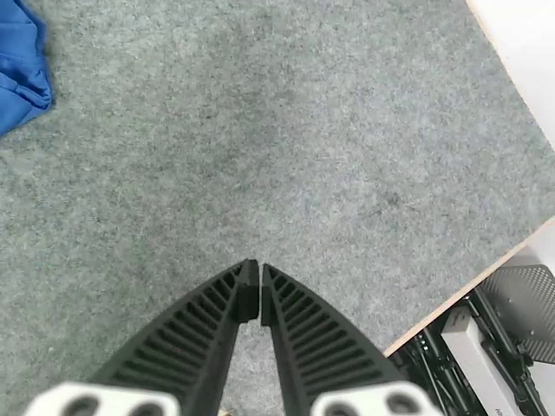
### How far back from the lens is the spot at pixel (x=342, y=353) in inches?
3.5 inches

### Estimate how far from the lens the spot at pixel (x=256, y=22) is. Give it in inches.
12.9 inches

### What's the camera depth reading for the spot at pixel (x=172, y=354) in inches?
3.5 inches

### The spot at pixel (x=496, y=152) is how far from the camera in inches?
15.0 inches

